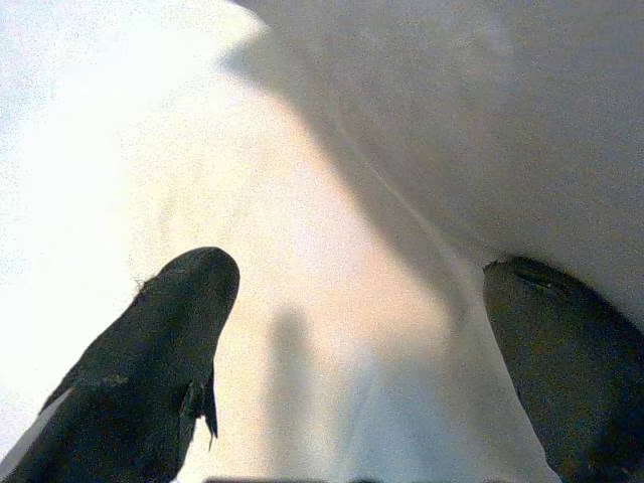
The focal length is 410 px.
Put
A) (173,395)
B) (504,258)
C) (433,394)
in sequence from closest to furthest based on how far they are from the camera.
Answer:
(173,395), (504,258), (433,394)

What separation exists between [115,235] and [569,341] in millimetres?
216

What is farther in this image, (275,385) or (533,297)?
(275,385)

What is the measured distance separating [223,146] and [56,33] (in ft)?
0.644

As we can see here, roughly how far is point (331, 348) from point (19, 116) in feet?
0.889

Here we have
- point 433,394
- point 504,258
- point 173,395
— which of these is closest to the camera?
point 173,395

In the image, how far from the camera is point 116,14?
0.301 m

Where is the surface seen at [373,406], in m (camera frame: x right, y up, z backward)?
(0.019, -0.063, -0.161)

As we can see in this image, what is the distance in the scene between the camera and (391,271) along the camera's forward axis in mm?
179

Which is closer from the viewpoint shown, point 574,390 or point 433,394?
point 574,390

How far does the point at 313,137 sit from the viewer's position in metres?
0.216

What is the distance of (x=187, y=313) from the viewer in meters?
0.075

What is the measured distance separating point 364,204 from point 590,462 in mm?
139

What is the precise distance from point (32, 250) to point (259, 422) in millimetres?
166

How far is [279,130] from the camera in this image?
8.87 inches

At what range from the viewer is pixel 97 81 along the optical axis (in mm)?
276

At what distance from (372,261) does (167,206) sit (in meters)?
0.116

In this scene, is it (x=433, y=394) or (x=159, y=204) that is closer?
(x=433, y=394)

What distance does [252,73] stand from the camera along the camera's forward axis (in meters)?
0.247

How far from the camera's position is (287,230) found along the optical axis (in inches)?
7.86

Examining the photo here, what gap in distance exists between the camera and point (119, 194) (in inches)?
9.09

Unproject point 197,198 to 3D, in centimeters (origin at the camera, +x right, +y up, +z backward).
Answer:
(-6.8, 2.5, -21.8)

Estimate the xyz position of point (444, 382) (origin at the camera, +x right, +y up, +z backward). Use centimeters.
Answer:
(4.6, -5.3, -15.7)
